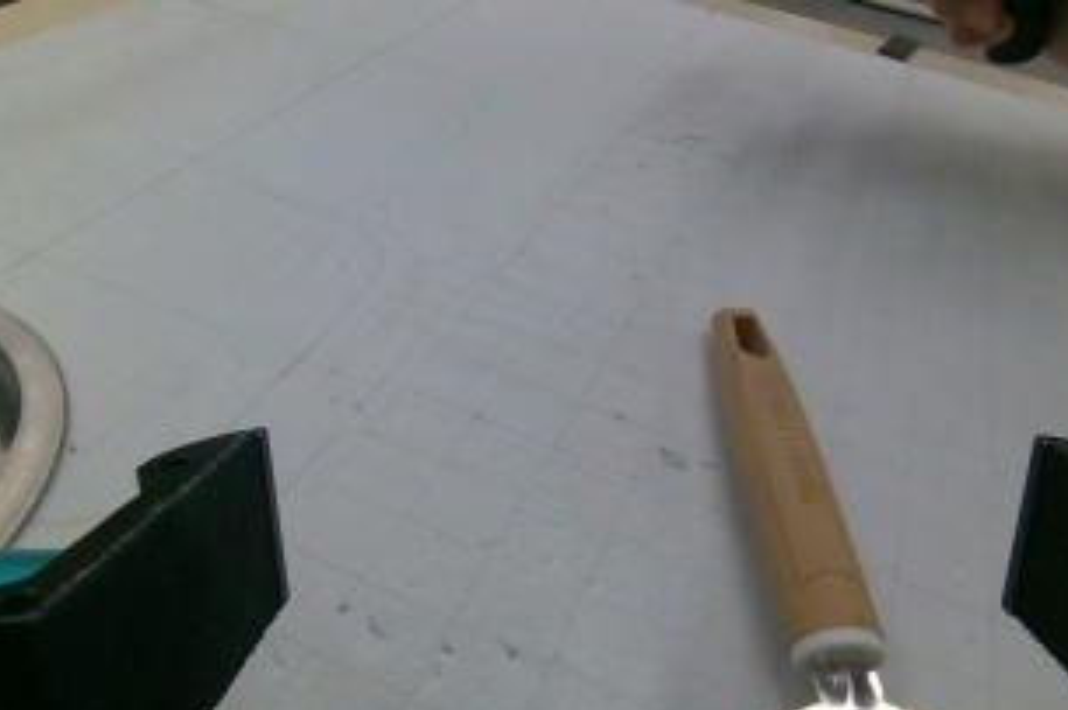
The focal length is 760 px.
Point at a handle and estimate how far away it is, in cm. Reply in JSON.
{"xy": [831, 631], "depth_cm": 15.8}
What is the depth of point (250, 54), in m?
0.360
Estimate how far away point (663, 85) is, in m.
0.394
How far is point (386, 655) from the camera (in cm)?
16.3
